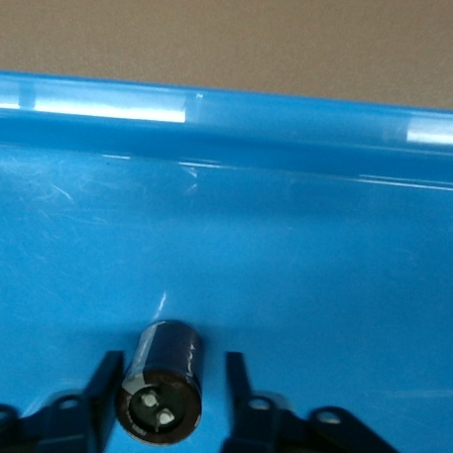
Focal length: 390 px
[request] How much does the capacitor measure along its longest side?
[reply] around 0.048 metres
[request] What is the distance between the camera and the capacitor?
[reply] around 0.129 metres
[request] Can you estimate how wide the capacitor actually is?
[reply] around 0.026 metres
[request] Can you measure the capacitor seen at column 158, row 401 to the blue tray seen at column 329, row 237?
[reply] around 0.092 metres
